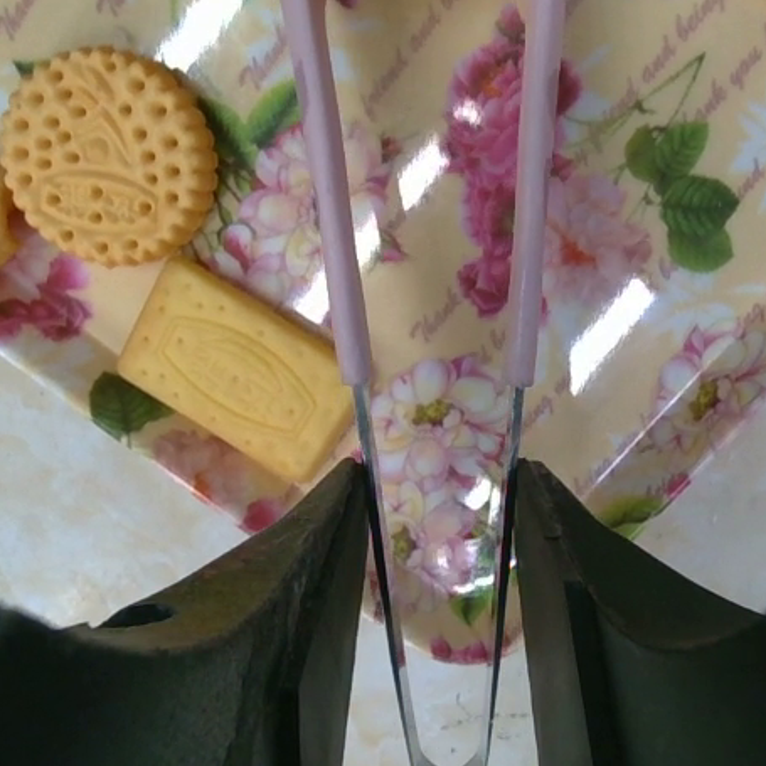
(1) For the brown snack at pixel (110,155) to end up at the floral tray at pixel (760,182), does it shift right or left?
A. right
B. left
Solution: A
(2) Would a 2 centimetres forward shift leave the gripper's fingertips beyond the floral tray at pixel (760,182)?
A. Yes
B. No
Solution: B
